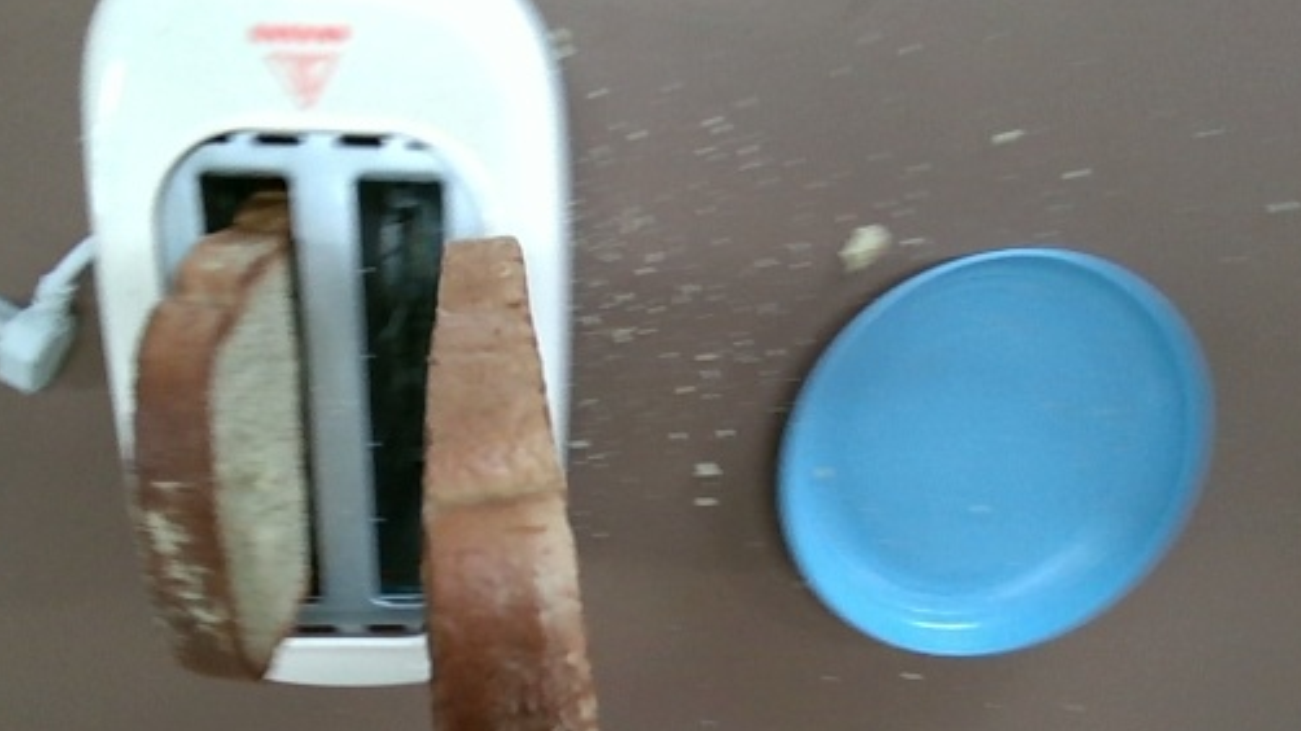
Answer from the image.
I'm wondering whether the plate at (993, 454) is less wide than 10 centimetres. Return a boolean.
False

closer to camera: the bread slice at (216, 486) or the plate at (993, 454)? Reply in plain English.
When the bread slice at (216, 486) and the plate at (993, 454) are compared by distance to the camera, the closer is the bread slice.

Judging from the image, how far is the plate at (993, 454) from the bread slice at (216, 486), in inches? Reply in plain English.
The distance of the plate at (993, 454) from the bread slice at (216, 486) is about 14.7 inches.

